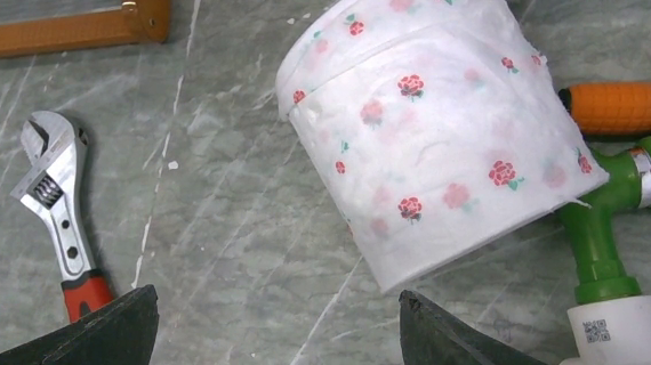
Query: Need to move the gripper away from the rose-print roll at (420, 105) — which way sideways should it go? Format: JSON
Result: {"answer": "left"}
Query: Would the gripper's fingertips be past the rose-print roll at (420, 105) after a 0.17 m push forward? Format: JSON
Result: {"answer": true}
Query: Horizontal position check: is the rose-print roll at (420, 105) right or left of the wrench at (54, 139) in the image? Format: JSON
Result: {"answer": "right"}
